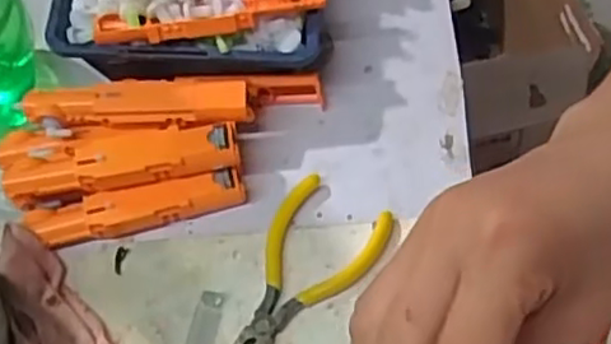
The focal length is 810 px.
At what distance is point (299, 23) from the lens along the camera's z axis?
436mm

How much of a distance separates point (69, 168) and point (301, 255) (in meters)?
0.13

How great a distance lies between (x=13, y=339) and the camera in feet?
1.30

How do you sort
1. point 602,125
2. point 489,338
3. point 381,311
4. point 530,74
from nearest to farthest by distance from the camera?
point 489,338 < point 381,311 < point 602,125 < point 530,74

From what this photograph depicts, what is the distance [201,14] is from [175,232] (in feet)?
0.38

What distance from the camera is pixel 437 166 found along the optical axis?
437mm

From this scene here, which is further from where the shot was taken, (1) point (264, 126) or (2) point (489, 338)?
(1) point (264, 126)

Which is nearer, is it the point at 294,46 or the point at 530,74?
the point at 294,46

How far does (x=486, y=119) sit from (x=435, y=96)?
0.53 meters

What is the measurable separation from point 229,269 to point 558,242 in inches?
9.06

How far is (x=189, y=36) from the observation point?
1.395ft

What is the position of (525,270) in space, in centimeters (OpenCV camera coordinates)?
(6.0, 2.7, 21.5)

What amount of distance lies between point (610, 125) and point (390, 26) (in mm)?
237

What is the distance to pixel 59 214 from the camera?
1.417ft

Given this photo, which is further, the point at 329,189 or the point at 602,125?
the point at 329,189

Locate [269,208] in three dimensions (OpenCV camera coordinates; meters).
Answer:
(-0.019, 0.020, 0.437)

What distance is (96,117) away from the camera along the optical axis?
1.437ft

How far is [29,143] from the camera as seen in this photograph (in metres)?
0.45

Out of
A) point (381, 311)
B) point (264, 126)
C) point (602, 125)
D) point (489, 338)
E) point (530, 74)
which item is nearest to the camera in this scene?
point (489, 338)

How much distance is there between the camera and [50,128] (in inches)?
17.39

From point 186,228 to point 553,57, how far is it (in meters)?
0.60

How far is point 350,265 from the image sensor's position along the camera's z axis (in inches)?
16.07

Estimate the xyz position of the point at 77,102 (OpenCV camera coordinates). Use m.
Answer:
(-0.121, -0.037, 0.439)
